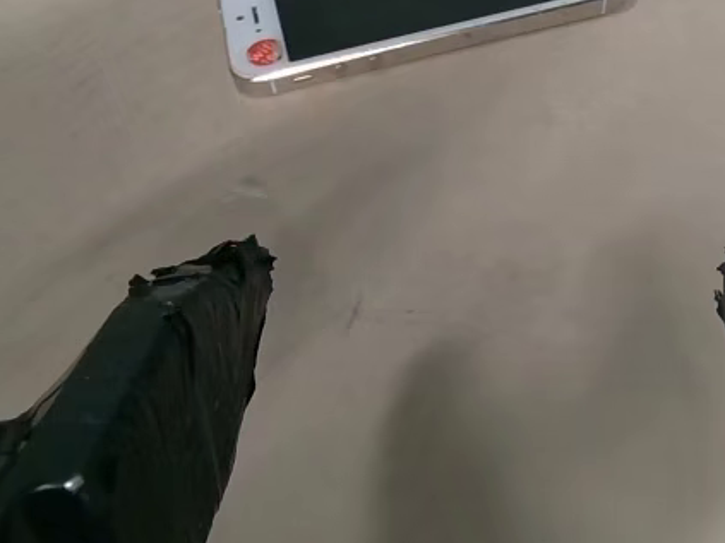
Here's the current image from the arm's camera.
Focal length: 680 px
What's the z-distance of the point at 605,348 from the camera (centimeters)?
Around 12.5 cm.

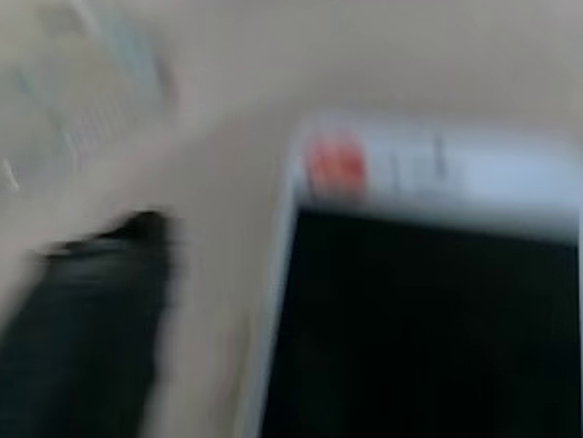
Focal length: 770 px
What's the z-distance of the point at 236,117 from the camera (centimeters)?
Around 14.7 cm.

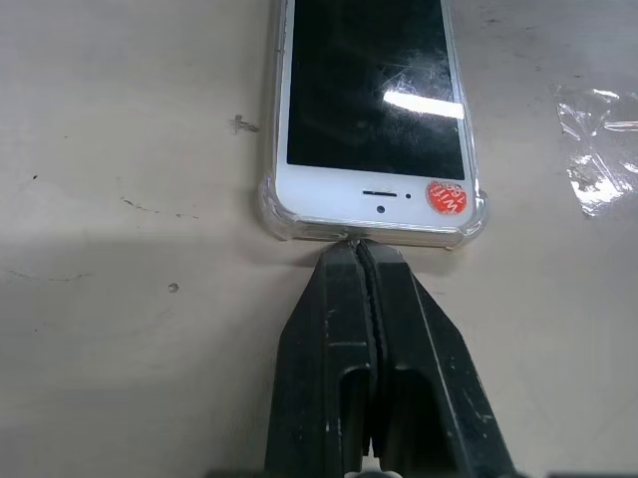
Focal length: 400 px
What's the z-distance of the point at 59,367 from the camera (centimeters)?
Around 8.0 cm.

